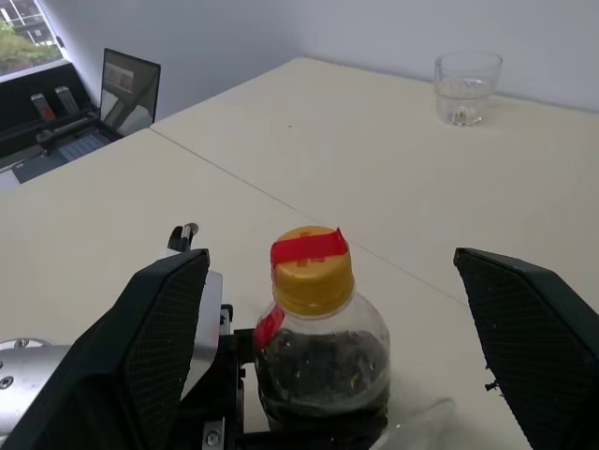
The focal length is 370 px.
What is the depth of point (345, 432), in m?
0.152
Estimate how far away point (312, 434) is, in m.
0.150
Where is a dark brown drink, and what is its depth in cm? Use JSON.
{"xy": [324, 371], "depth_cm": 14.1}
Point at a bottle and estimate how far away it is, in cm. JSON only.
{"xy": [318, 347], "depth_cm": 13.9}
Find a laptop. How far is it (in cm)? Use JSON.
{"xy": [127, 89], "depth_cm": 99.3}
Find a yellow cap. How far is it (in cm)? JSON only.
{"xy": [313, 267], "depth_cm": 12.2}
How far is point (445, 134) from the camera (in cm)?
50.5
